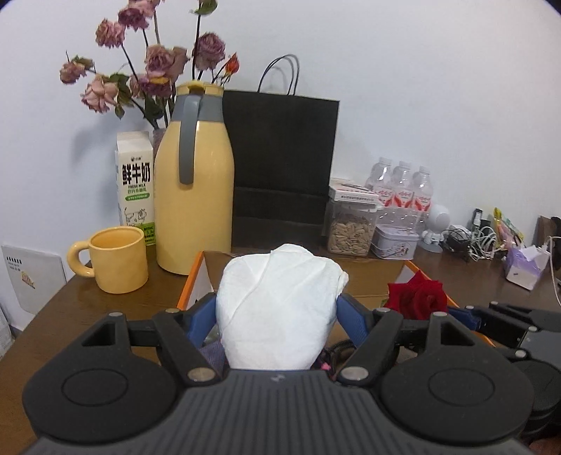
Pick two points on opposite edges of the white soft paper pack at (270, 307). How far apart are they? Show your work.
Real size ~ 6.3 cm
Edges: (216, 307), (336, 307)
Size in the image = 336 - 216 = 120 px
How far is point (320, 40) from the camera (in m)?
0.509
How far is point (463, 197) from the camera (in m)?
0.678
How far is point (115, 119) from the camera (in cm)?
54.2
